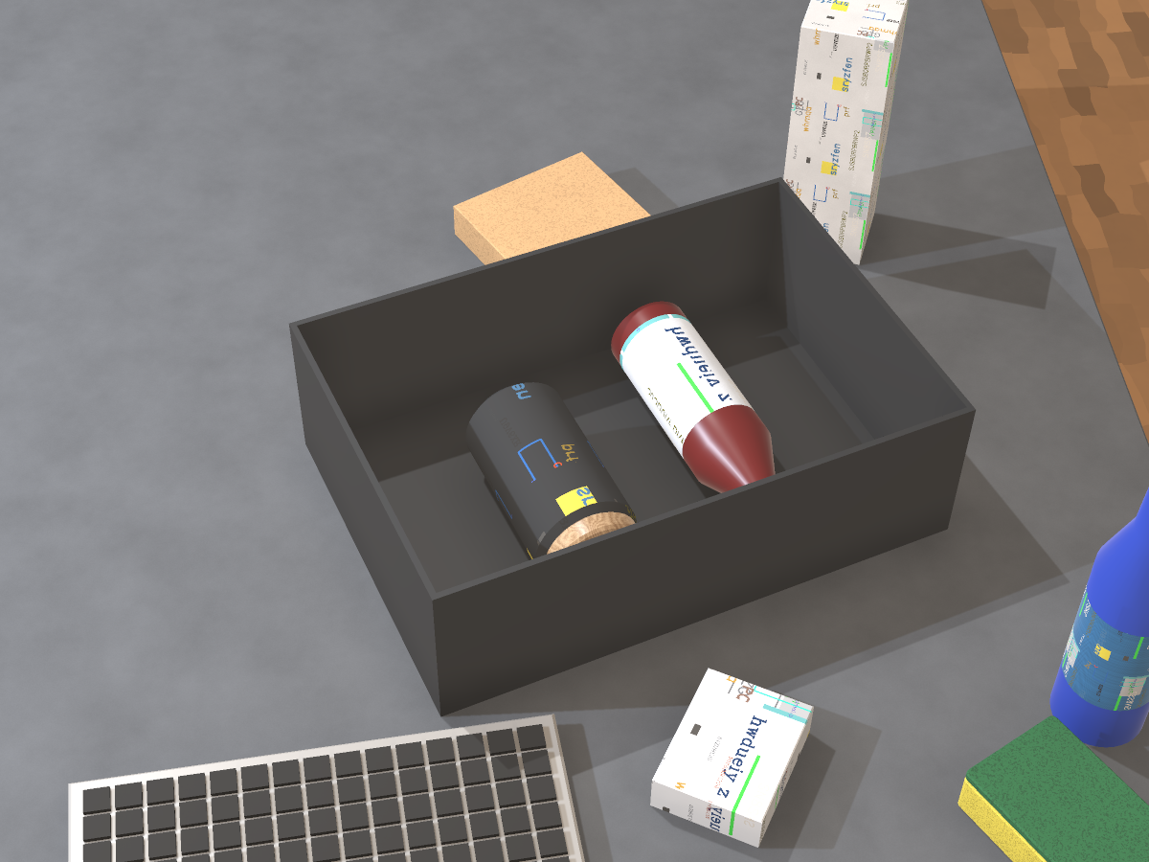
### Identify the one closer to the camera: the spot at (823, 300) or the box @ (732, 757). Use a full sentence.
Checking the spot at (823, 300) against the box @ (732, 757), the one with less depth is the box @ (732, 757).

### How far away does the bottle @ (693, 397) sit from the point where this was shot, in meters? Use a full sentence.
The z-distance from the camera to the bottle @ (693, 397) is 1.32 metres.

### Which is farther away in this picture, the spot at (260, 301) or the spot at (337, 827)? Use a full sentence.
Between the spot at (260, 301) and the spot at (337, 827), the one lying at greater depth is the spot at (260, 301).

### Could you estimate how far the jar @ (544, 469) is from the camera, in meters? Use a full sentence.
Seen from the camera, the jar @ (544, 469) lies at a depth of 1.25 metres.

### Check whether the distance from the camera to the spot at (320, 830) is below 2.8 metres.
yep

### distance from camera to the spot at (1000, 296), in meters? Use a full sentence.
The spot at (1000, 296) has a depth from the camera of 1.48 metres.

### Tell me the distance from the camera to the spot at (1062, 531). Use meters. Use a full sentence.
The range from the camera to the spot at (1062, 531) is 1.32 metres.

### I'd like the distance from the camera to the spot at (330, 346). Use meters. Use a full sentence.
The camera is separated from the spot at (330, 346) by 1.31 metres.

